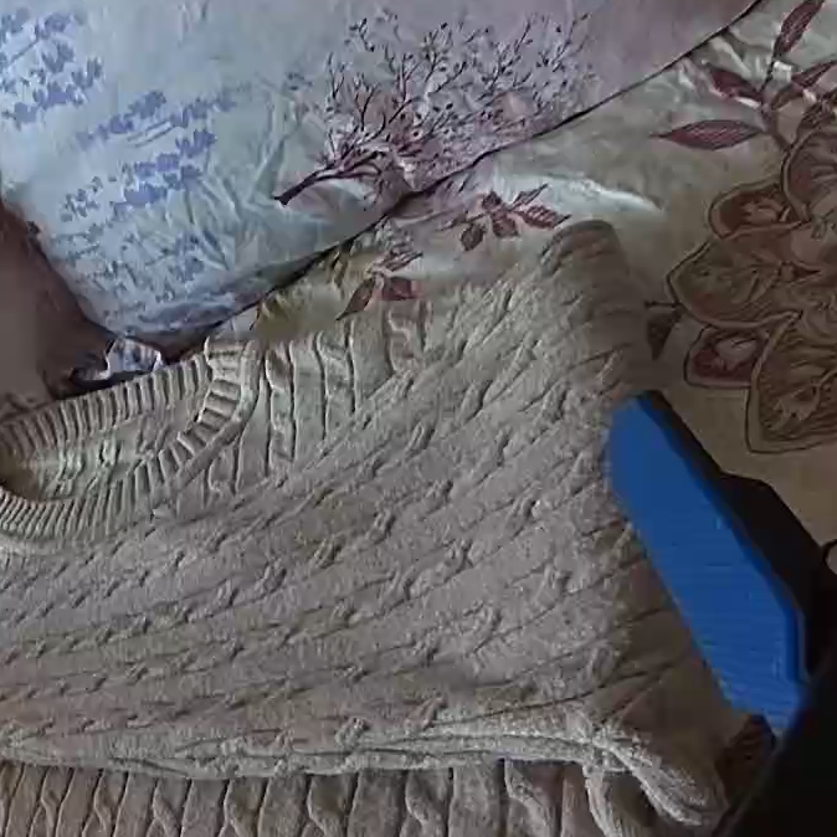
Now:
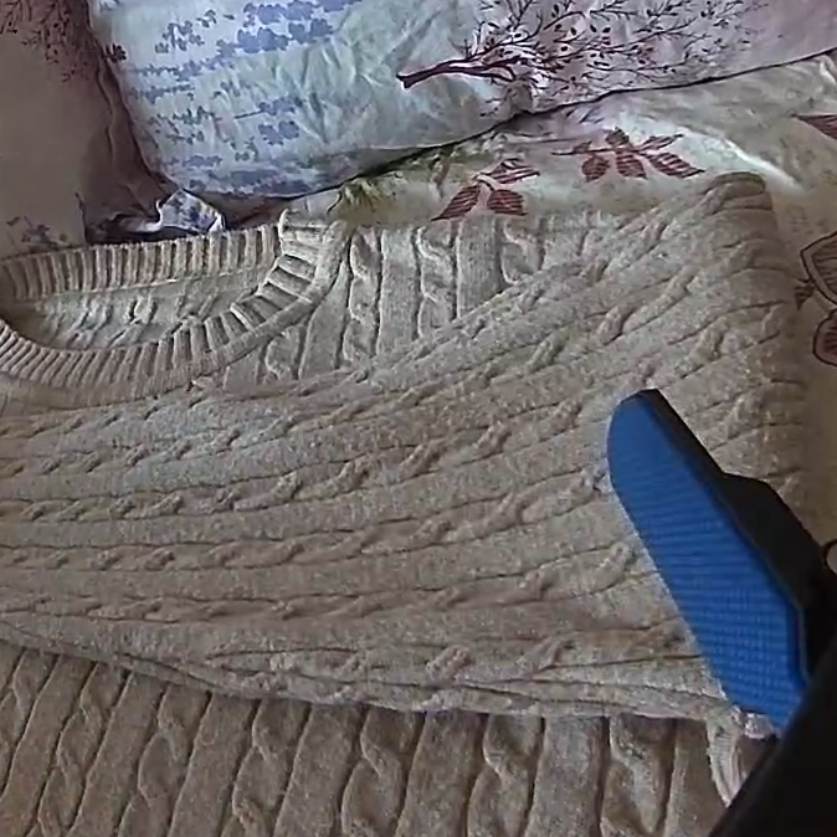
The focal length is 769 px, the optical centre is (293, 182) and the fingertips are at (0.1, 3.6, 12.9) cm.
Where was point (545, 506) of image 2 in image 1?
[426, 580]
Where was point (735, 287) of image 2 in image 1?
[573, 344]
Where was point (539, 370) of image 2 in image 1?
[415, 455]
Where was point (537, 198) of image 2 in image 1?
[423, 279]
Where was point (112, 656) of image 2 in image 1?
[108, 762]
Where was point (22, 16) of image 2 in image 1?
out of view
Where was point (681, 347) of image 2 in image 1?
[528, 412]
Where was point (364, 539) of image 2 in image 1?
[288, 631]
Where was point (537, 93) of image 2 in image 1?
[409, 177]
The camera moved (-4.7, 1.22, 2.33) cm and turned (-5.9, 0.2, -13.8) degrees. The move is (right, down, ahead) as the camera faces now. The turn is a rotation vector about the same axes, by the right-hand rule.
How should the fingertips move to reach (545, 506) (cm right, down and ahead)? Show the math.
Same point in image 1: (426, 580)
Lens distortion: too large to triangulate
Depth by eye: about 16.1 cm
Right of the camera: about 5.9 cm
Down from the camera: about 7.6 cm
Offset = (right, down, depth) - fingertips = (5.9, 7.6, 16.1) - (0.1, 3.6, 12.9) = (5.8, 4.0, 3.2) cm
Would closing now pinch that exact spot? no
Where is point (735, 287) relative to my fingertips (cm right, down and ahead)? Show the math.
Same point in image 1: (573, 344)
Lens distortion: too large to triangulate
Depth by eye: about 16.5 cm
Right of the camera: about 10.9 cm
Down from the camera: about 2.6 cm
Offset = (right, down, depth) - fingertips = (10.9, 2.6, 16.5) - (0.1, 3.6, 12.9) = (10.8, -1.0, 3.6) cm
Would closing now pinch that exact spot? no
